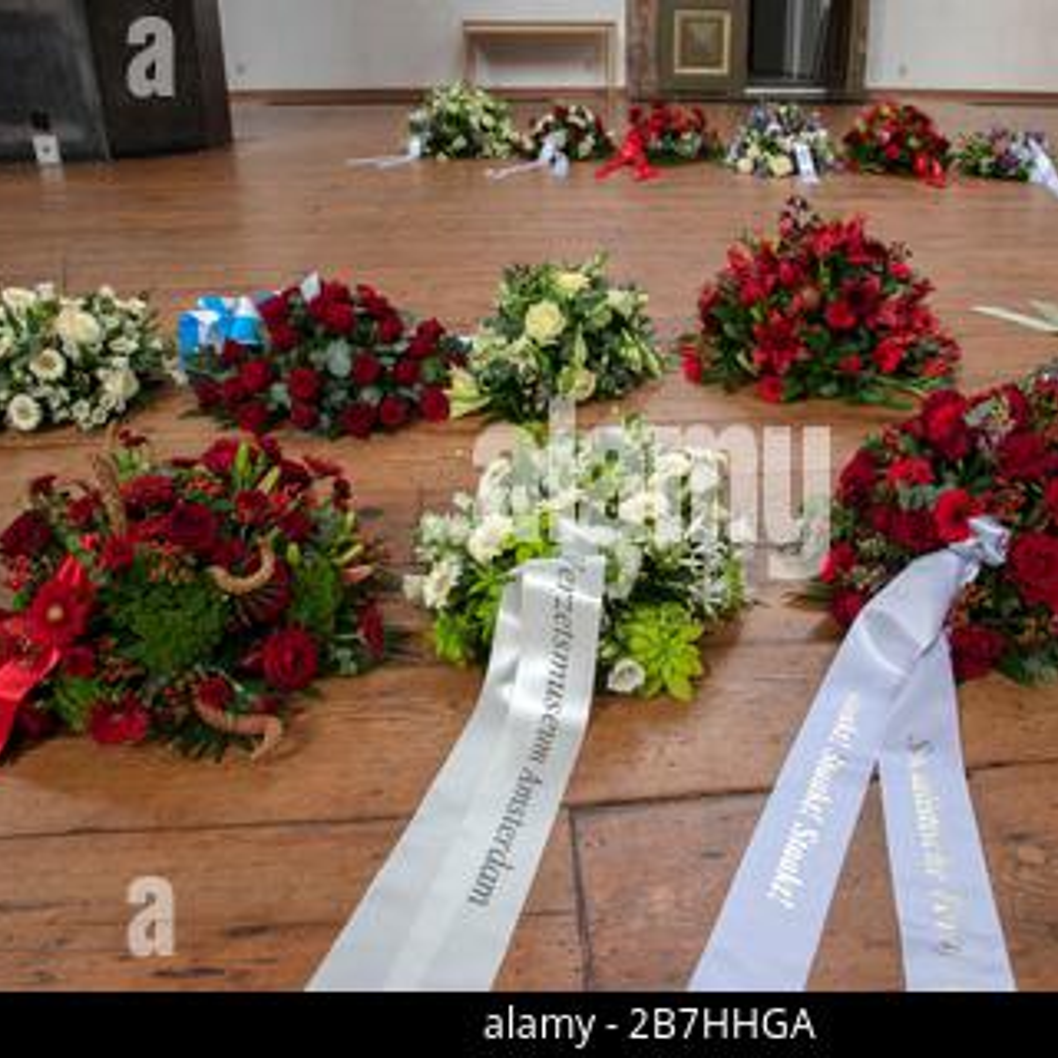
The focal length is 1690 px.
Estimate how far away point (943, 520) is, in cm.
237.5
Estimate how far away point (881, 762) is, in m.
2.214
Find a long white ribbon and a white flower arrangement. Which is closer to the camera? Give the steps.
Long white ribbon: pixel (917, 805), depth ≈ 214.4 cm
White flower arrangement: pixel (606, 520), depth ≈ 238.2 cm
Compare the depths: 214.4 < 238.2
Closer: long white ribbon
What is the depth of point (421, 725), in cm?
232.2
